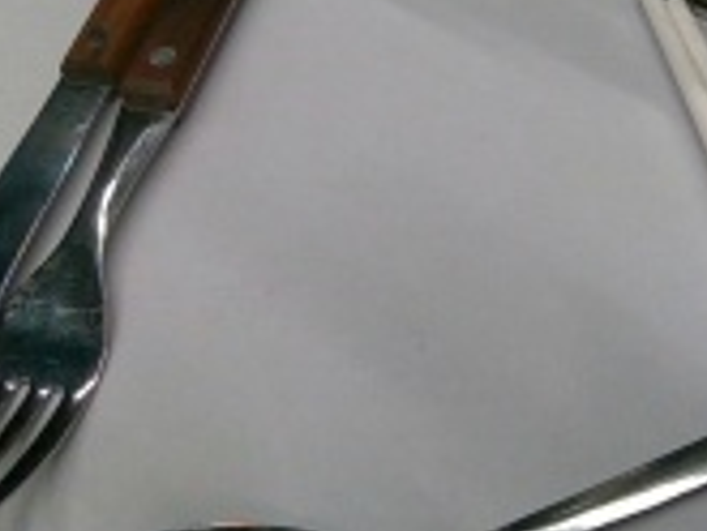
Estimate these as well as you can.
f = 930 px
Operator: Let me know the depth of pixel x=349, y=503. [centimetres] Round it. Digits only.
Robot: 14
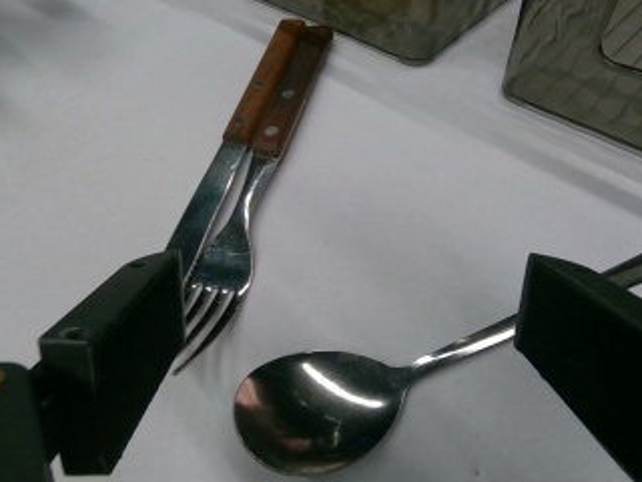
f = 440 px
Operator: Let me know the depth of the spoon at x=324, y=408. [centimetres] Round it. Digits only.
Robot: 12
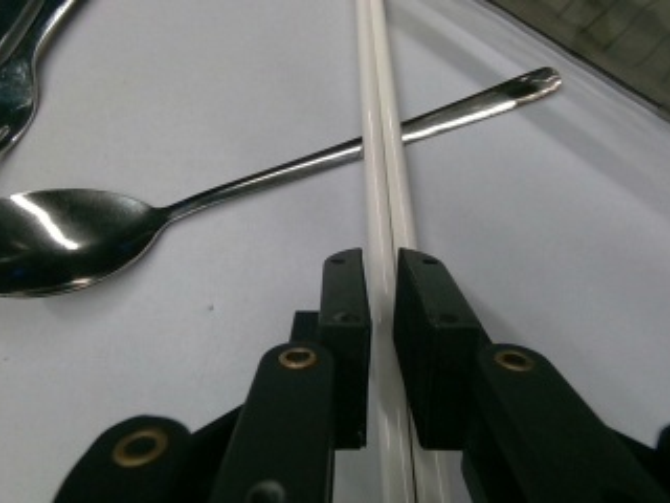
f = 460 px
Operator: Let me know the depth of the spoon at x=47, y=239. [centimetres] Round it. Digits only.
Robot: 12
